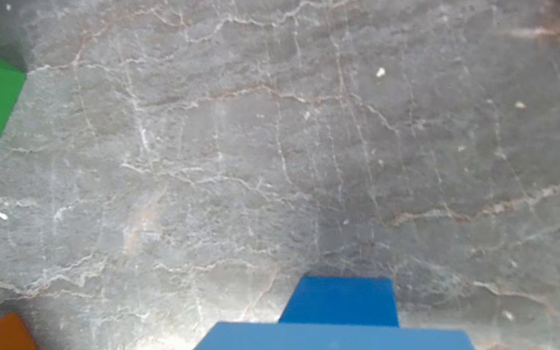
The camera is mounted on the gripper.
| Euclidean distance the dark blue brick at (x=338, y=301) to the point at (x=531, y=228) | 6.8 cm |
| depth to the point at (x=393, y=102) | 12.8 cm |
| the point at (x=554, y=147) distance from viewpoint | 11.7 cm |
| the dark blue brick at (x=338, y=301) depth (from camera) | 12.0 cm |
